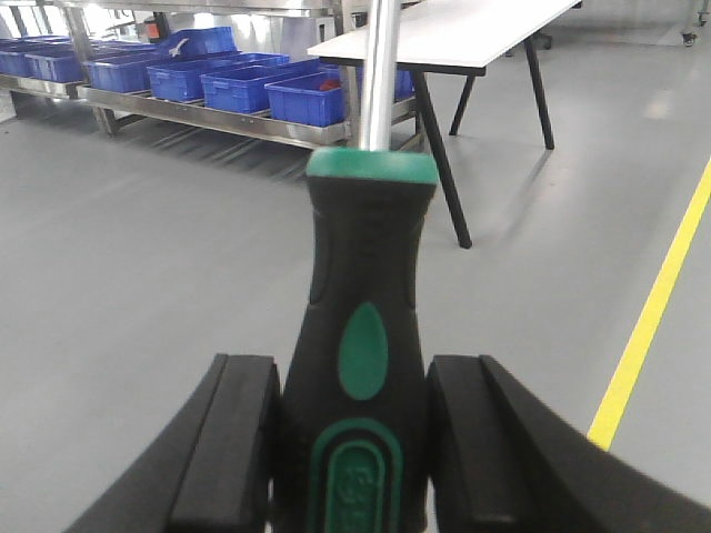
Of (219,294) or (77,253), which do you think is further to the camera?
(77,253)

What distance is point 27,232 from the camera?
2.541m

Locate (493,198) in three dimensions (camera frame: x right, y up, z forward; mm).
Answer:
(612, 225, 2414)

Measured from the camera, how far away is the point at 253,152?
309.7 centimetres

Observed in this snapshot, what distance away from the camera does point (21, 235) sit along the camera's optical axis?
98.99 inches

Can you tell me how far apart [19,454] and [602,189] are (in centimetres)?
231.8

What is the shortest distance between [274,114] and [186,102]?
65.4cm

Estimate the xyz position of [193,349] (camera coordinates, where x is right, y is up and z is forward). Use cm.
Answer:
(-51.2, -32.0, 176.9)

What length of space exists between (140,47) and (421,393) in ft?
13.221

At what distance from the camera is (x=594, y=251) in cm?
201.8

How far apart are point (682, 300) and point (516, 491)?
195.9cm

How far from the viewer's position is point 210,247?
2.283m

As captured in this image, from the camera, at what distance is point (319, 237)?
106 millimetres

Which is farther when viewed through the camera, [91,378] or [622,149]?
[622,149]

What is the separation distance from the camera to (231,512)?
0.070 metres

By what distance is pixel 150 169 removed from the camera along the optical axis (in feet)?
9.964

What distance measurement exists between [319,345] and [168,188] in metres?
2.887

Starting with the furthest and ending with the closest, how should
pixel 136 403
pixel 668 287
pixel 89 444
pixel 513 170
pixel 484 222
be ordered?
pixel 513 170 > pixel 484 222 > pixel 668 287 > pixel 136 403 > pixel 89 444

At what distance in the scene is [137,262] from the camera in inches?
88.02

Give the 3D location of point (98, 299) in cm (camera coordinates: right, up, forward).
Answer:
(-94.2, -18.4, 204.5)

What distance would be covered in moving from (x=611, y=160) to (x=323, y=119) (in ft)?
4.555

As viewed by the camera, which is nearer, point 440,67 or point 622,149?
point 440,67

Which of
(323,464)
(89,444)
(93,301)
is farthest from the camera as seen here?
(93,301)
